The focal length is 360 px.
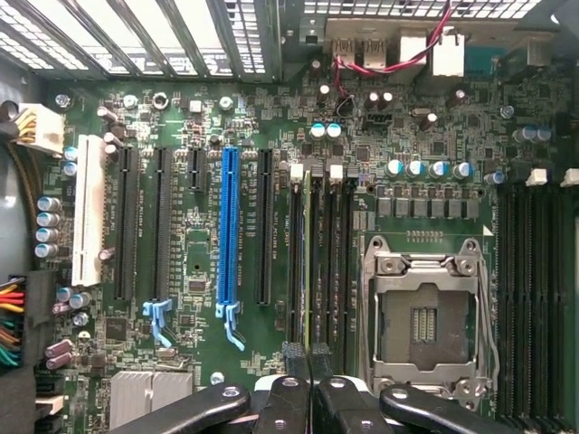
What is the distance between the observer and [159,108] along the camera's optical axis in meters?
0.218

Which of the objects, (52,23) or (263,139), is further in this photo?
(263,139)

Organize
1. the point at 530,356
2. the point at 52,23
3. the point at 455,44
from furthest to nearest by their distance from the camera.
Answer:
the point at 530,356, the point at 455,44, the point at 52,23

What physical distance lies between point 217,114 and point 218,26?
0.213 feet

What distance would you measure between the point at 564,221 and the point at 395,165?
0.363 ft

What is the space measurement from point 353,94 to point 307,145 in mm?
42

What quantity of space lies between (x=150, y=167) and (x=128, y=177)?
0.015 meters

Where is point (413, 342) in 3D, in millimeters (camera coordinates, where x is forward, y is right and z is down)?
(210, 74, 72)

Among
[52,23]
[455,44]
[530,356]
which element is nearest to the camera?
[52,23]

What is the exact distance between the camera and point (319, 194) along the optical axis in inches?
8.36

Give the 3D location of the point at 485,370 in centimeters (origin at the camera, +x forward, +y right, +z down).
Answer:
(20.9, 11.6, 8.8)

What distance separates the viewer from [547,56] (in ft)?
0.643

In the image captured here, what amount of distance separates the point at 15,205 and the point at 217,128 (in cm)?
12.6

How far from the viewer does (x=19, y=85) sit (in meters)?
0.206

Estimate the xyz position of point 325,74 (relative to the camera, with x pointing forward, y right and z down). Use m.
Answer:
(0.217, 0.022, -0.090)

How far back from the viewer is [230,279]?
20.7cm

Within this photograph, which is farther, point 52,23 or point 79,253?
point 79,253

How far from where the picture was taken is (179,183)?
217mm

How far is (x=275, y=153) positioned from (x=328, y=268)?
7.7 centimetres

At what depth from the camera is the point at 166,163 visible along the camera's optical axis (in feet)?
0.689

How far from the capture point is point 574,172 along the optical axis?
20.0 cm

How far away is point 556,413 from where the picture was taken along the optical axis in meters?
0.209

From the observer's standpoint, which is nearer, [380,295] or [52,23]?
[52,23]
